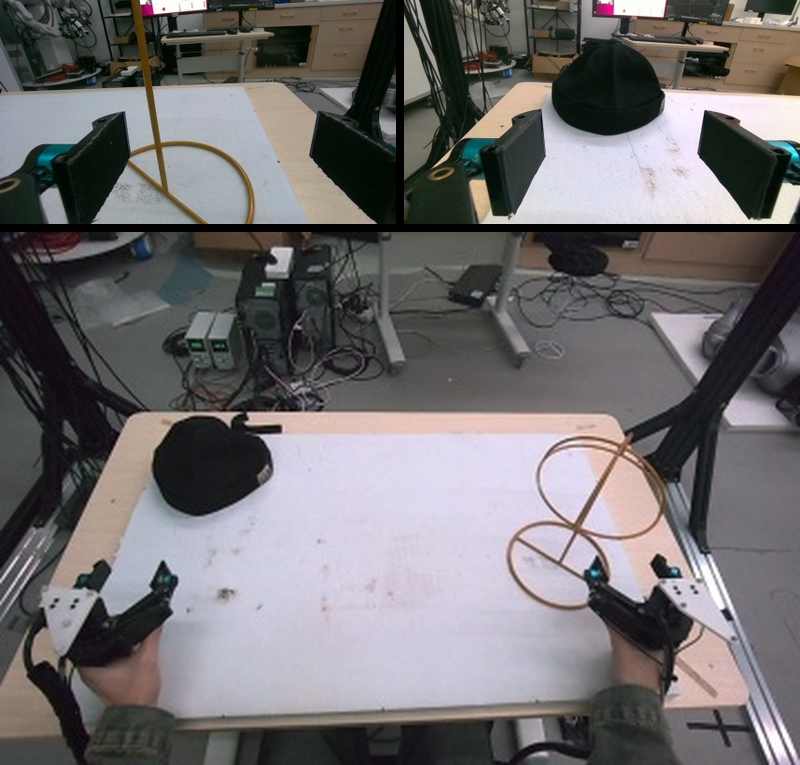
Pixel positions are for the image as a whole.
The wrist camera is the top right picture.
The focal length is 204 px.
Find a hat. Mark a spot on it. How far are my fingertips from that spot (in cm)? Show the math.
Where the fingertips would meet: pixel (619, 125), depth: about 11.4 cm
Hat: pixel (607, 88), depth: about 28.4 cm
Ahead = object depth - fingertip depth = 28.4 - 11.4 = 17.0 cm
Right of the fingertips: about -0.1 cm
Down from the fingertips: about -4.1 cm
Straight-line distance = sqrt(ahead^2 + right^2 + down^2) = sqrt(17.0^2 + (-0.1)^2 + (-4.1)^2) = 17.5 cm
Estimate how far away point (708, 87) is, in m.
2.774
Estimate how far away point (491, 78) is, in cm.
251.8
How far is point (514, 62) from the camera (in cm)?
277.0
